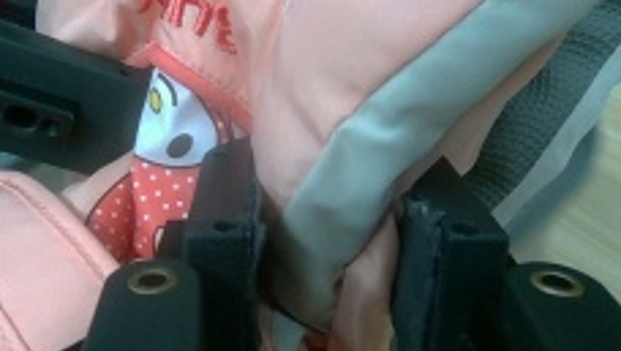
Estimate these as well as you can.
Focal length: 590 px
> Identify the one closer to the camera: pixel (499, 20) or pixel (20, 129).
Pixel (499, 20)
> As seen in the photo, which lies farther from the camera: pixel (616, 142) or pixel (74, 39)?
Pixel (616, 142)
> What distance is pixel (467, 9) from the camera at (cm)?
6.6cm
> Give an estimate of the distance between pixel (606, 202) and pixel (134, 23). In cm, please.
29.5cm
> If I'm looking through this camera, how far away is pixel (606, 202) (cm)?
32.7cm
